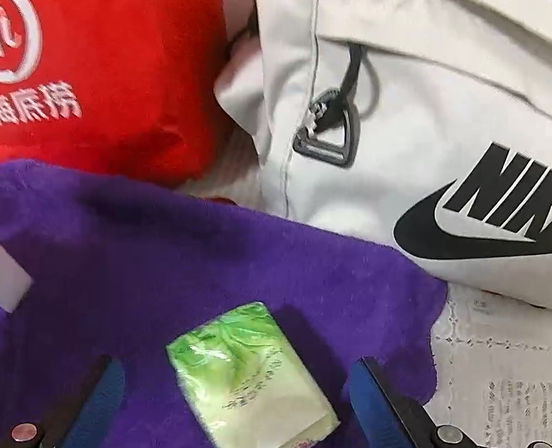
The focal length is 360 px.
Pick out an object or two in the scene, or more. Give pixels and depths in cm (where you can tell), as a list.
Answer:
- green tissue pack (250, 394): 14.2 cm
- printed bench (537, 371)

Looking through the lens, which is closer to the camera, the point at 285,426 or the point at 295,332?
the point at 285,426

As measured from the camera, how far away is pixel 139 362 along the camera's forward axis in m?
0.175

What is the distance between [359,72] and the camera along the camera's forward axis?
0.164 m

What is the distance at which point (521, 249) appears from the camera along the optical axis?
16.8cm

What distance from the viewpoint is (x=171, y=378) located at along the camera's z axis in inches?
6.68

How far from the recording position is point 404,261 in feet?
0.602

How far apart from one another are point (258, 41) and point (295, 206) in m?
0.113

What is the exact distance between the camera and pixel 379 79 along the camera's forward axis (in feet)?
0.527

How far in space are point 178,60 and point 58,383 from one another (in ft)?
0.662

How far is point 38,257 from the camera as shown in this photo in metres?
0.217

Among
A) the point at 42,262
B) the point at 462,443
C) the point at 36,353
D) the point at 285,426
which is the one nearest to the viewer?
the point at 462,443

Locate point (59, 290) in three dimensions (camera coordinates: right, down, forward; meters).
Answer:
(-0.143, 0.041, 0.203)

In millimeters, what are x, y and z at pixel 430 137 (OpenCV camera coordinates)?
(75, -43, 159)

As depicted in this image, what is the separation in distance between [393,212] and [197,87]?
0.141m

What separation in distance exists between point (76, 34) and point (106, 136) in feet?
0.250

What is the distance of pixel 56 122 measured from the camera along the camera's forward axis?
208 mm

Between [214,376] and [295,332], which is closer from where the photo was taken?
[214,376]
